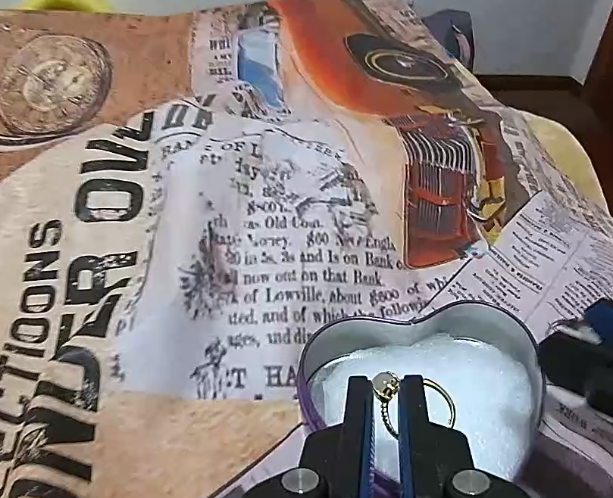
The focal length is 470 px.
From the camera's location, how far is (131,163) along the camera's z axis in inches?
10.27

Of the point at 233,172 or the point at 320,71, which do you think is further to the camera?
the point at 320,71

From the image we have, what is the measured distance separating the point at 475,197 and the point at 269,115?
214 mm

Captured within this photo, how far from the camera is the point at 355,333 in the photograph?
192 mm

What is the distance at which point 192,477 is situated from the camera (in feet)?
0.54

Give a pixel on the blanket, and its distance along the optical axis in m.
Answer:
[83,278], 0.222 m

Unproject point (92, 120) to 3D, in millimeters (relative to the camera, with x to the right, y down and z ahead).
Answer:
(-206, -120, 396)

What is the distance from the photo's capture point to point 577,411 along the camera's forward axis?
183mm

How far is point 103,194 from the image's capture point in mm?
244

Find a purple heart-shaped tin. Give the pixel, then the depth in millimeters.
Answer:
(509, 339), 187 millimeters

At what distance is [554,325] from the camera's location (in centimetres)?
21.8

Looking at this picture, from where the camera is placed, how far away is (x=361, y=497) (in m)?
0.08

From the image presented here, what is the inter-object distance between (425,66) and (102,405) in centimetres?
54.4

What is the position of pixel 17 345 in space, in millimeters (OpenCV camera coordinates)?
(-144, 44, 193)

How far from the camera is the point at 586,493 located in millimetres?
149

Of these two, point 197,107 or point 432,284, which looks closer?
point 432,284

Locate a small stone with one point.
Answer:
(386, 385)

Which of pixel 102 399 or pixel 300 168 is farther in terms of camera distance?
pixel 300 168

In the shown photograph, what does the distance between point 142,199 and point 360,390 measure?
0.605ft

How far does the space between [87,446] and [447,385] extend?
0.15 m
